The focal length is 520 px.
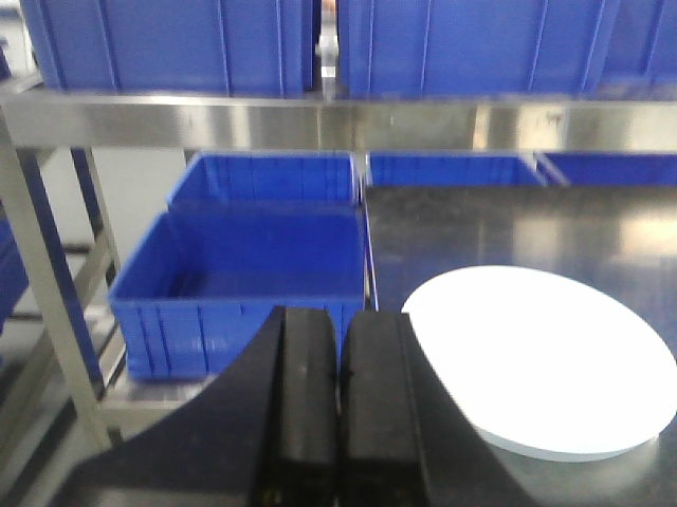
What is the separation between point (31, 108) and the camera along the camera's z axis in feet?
1.955

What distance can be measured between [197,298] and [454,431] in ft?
3.575

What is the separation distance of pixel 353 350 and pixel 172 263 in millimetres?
1069

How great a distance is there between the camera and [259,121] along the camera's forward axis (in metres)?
0.609

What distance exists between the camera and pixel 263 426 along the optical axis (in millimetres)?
71

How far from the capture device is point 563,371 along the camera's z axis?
37.1 centimetres

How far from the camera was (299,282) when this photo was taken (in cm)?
116.5

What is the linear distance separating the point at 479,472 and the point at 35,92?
68.9 cm

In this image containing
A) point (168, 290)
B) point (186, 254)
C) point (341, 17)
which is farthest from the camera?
point (186, 254)

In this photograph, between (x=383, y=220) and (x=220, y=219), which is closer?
(x=383, y=220)

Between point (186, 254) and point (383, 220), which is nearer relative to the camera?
point (383, 220)

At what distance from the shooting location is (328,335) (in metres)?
0.107

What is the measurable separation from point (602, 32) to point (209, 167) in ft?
3.363

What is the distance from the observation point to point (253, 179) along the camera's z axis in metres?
1.439

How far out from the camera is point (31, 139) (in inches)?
24.21

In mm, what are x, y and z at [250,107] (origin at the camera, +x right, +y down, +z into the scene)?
(-87, -142, 598)

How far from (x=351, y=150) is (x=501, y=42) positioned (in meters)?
0.223

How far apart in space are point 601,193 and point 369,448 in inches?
25.02

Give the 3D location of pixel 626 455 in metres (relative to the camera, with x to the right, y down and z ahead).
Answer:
(0.180, 0.135, 0.313)

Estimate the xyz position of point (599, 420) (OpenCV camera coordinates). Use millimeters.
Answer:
(170, 119, 327)

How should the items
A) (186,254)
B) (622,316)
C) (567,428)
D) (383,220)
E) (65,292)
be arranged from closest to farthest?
(567,428), (622,316), (383,220), (65,292), (186,254)

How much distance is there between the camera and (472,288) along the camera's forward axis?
0.451 metres

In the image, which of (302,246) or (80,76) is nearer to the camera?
(80,76)
